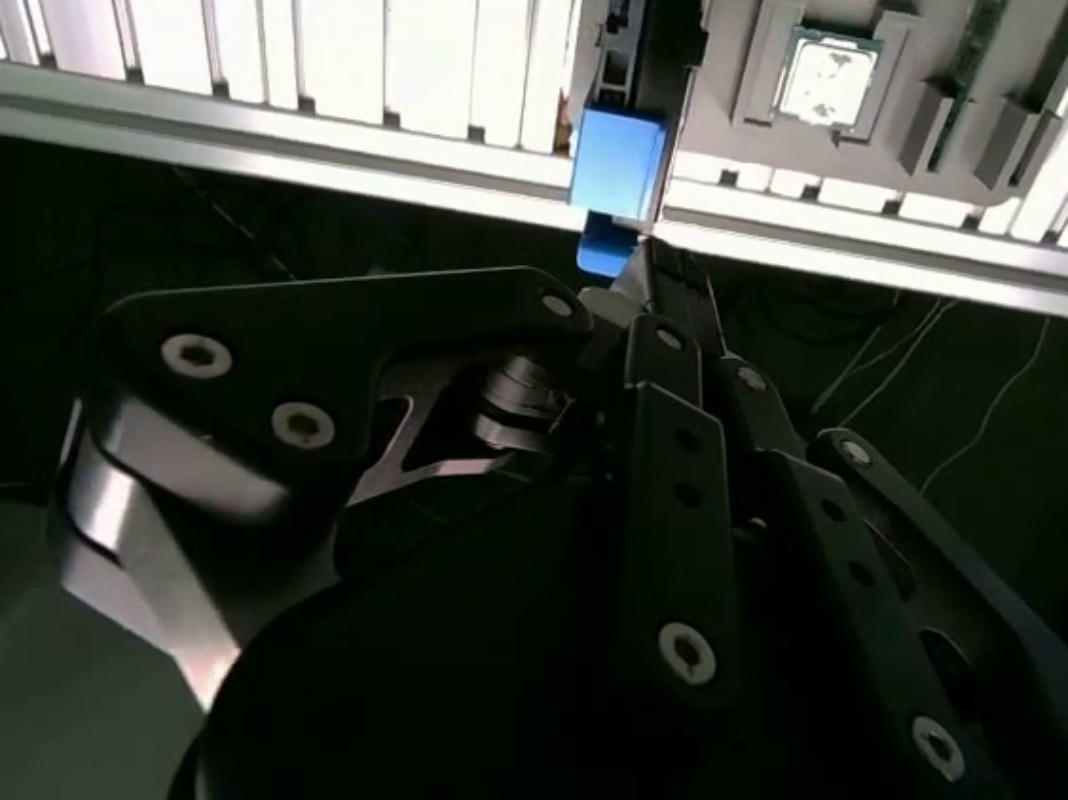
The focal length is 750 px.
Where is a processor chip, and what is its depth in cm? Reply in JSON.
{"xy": [828, 71], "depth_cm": 30.5}
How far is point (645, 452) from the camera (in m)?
0.088
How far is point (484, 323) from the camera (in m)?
0.103
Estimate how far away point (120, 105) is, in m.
0.350
